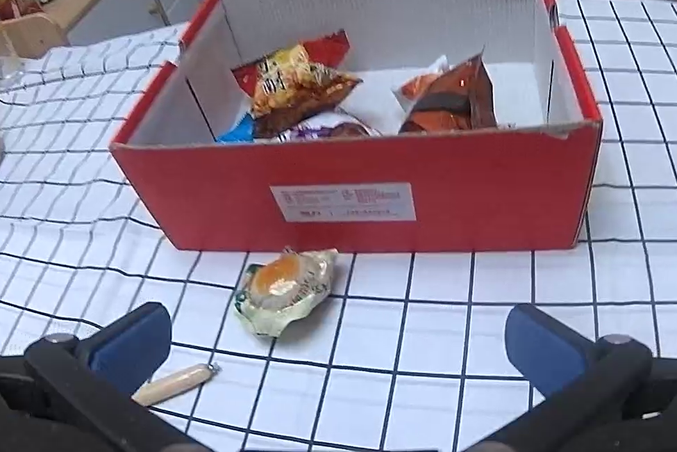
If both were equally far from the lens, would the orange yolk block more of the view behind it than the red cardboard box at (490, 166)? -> no
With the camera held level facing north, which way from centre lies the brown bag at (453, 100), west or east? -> east
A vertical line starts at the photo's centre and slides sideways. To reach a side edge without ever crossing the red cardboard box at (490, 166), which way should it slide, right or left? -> left
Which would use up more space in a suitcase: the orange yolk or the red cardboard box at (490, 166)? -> the red cardboard box
